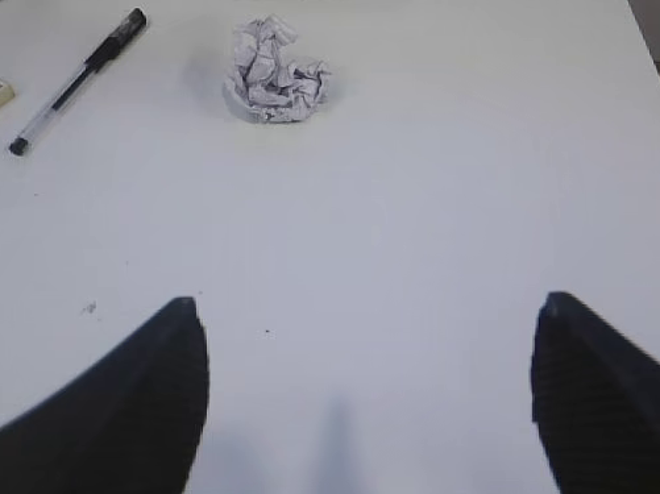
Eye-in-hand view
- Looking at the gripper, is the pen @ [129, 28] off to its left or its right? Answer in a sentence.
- Pretty sure it's left.
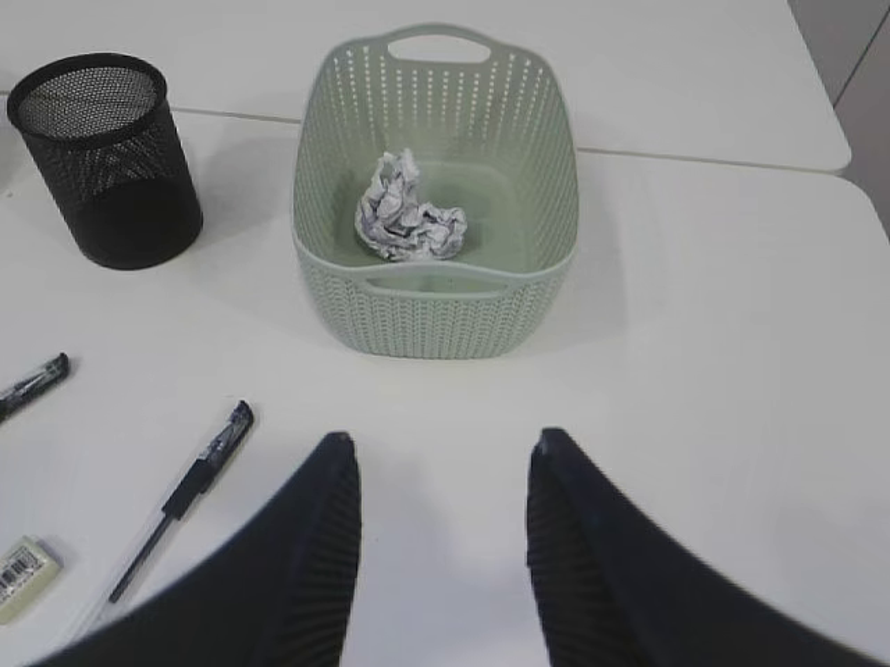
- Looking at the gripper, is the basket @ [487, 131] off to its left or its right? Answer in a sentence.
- Pretty sure it's right.
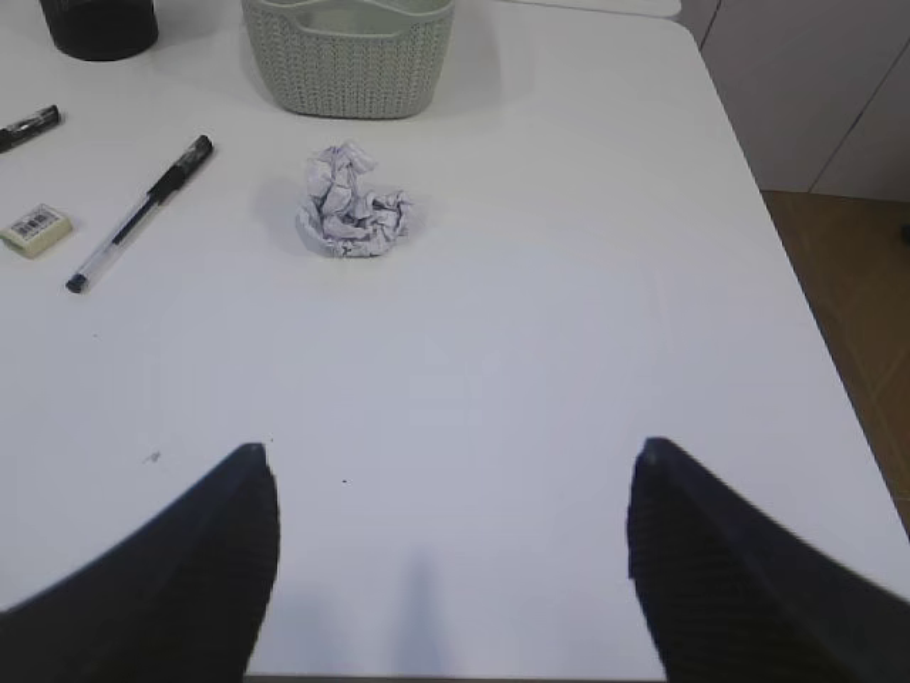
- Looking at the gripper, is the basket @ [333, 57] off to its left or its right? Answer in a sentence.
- Pretty sure it's left.
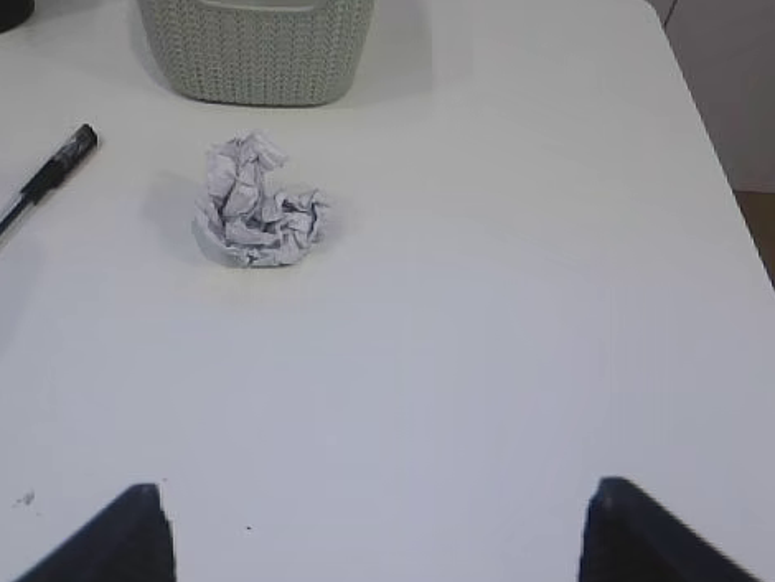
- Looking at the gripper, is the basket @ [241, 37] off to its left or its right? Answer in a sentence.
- Pretty sure it's left.
